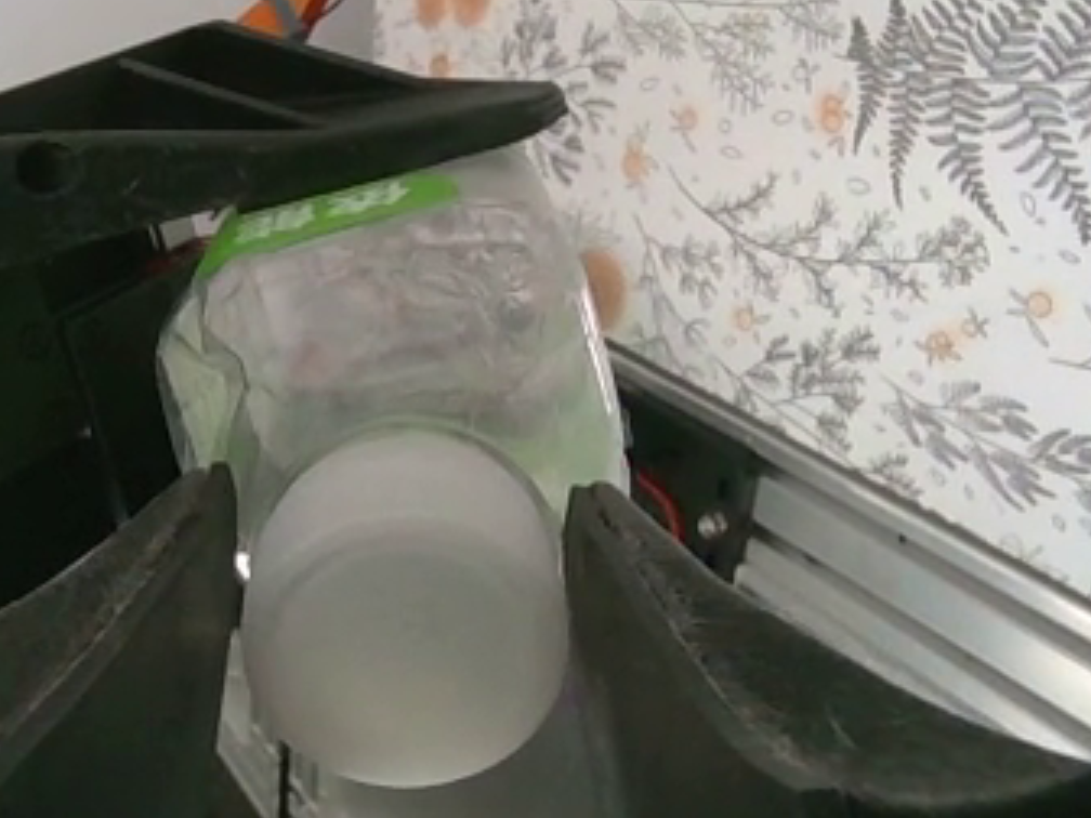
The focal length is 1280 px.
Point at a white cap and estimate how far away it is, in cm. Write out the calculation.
Location: (401, 605)
Endpoints: (404, 430), (404, 787)
Size in pixels = 787 - 430 = 357 px
Physical size ≈ 3.7 cm
Depth = focal length · physical size / size in pixels = 1280 · 3.7 / 357 = 13.3 cm
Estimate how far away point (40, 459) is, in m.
0.226
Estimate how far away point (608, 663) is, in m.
0.108
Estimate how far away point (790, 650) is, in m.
0.092
